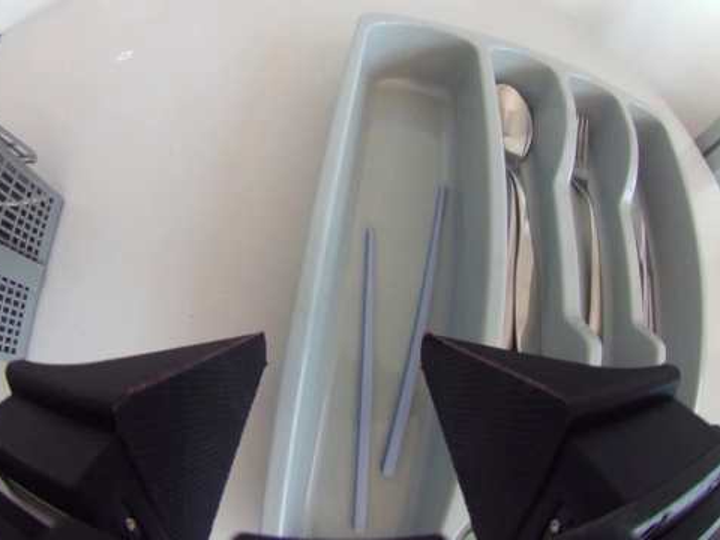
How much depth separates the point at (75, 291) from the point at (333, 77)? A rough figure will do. Approx. 0.06 m.
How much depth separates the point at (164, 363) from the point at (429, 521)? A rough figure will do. Approx. 0.07 m.
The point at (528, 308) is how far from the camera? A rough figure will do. Approx. 0.19 m.
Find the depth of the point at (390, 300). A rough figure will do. Approx. 0.19 m.
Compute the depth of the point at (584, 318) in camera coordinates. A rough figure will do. Approx. 0.20 m.
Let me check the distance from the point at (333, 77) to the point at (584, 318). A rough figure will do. Approx. 0.26 m.
